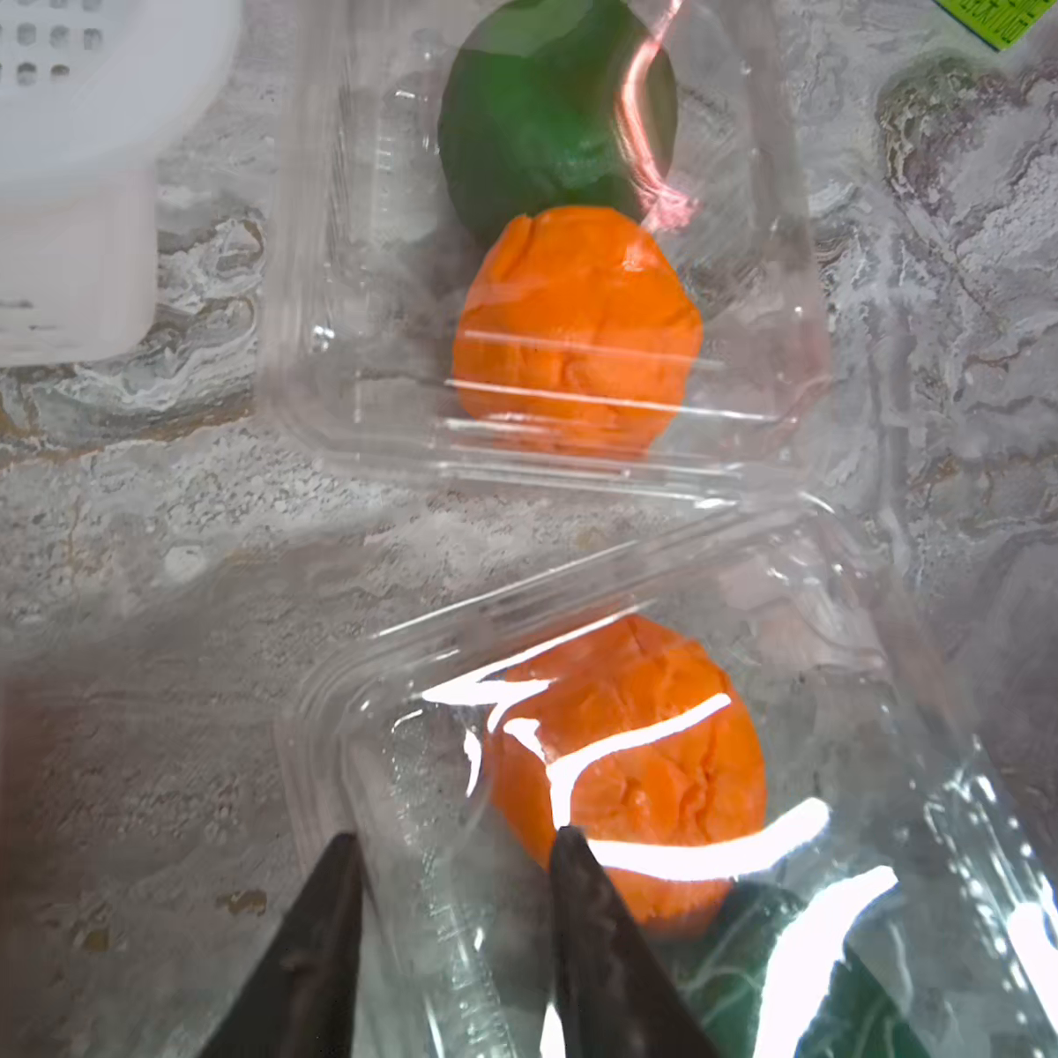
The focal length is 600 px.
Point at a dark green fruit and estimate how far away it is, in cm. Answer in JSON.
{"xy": [532, 121], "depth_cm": 16.4}
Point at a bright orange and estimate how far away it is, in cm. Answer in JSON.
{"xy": [634, 760], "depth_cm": 13.2}
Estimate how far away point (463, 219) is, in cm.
19.9
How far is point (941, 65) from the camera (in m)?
0.293
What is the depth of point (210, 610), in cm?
16.3
